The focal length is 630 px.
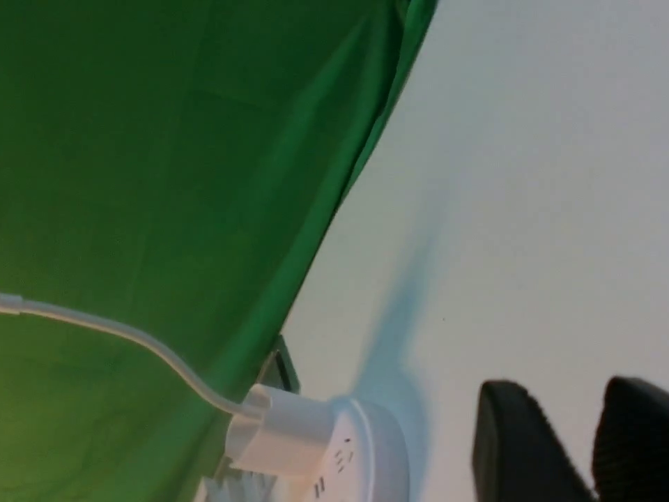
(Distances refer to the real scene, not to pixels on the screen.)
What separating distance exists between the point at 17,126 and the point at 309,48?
0.908ft

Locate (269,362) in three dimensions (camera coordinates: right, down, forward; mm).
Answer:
(-71, 122, 689)

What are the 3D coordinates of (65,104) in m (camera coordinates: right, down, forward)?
(-0.244, -0.132, 0.570)

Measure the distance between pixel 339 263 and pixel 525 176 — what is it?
0.247m

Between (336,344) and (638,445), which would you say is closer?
(638,445)

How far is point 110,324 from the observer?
424mm

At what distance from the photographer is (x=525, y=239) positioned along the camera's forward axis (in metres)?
0.378

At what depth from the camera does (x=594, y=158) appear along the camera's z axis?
0.349 meters

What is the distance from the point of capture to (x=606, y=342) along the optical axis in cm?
30.2

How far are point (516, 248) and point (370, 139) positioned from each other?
274mm

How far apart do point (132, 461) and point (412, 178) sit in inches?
18.27

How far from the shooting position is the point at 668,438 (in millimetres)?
102

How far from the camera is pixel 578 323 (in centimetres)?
32.2

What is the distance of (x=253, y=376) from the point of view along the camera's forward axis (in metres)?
0.703

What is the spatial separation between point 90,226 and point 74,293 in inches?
3.00

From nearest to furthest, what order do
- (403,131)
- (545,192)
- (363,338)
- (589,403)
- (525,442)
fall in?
(525,442)
(589,403)
(545,192)
(363,338)
(403,131)

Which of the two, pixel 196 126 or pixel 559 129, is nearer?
pixel 559 129

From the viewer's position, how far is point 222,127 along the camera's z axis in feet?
1.991

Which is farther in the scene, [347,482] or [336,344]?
[336,344]

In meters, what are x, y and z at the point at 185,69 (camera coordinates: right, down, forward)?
(-0.137, -0.167, 0.580)

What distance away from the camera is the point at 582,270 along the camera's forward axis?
0.330 m

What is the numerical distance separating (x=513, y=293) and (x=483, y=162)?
111 mm

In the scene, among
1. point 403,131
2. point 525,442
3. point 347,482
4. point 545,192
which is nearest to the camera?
point 525,442
